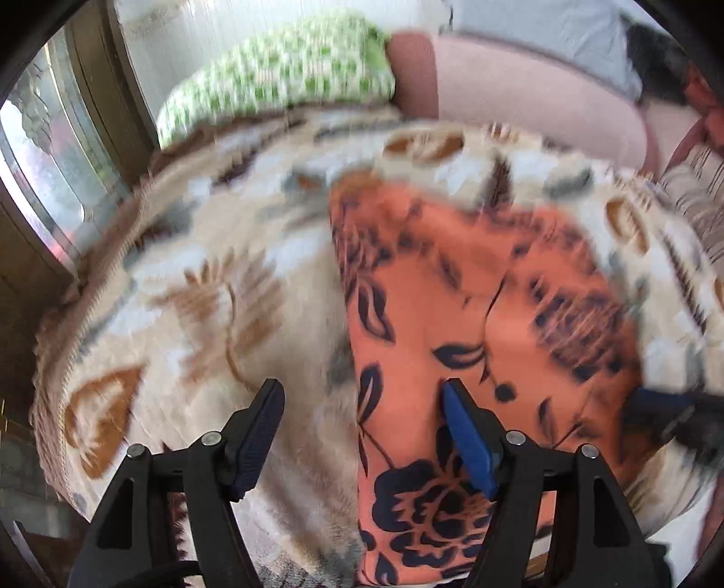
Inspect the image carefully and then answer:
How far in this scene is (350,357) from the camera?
0.19 m

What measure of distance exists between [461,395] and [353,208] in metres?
0.15

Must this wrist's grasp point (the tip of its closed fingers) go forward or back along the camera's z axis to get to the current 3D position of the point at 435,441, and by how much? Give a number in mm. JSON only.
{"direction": "back", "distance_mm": 31}

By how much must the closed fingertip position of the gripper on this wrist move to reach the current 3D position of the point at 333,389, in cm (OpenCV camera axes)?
(-1.8, 1.7, 4.8)

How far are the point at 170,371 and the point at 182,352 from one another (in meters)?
0.02

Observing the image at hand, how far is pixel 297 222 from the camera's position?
27.8 cm

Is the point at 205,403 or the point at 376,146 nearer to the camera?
the point at 205,403

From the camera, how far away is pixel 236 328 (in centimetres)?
19.9

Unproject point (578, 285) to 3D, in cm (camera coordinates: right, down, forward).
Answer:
(15.5, -1.9, 15.2)

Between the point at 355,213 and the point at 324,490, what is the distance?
188 millimetres

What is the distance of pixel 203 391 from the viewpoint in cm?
16.5

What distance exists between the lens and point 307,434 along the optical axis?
161mm

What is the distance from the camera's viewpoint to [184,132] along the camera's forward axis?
1.297ft

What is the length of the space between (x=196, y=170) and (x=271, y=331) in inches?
13.94

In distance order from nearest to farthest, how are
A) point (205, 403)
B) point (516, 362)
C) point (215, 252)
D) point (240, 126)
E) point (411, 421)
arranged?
point (411, 421)
point (516, 362)
point (205, 403)
point (215, 252)
point (240, 126)

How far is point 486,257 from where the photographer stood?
0.18 metres

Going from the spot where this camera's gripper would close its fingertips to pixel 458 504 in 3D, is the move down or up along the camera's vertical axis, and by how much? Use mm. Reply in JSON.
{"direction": "down", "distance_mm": 43}

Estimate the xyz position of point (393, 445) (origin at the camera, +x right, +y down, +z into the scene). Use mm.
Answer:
(13, 53, 101)

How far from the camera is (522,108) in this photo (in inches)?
15.64

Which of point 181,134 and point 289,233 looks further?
point 181,134

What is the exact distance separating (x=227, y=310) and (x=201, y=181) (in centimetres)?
29.0

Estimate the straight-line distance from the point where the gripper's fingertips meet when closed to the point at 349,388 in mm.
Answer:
53

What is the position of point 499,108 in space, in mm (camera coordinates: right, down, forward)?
(290, -426, 413)

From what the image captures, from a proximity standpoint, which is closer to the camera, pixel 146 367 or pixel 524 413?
pixel 524 413

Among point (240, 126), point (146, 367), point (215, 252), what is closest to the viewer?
point (146, 367)

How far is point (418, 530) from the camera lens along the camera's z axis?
83 mm

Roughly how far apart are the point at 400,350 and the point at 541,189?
360 millimetres
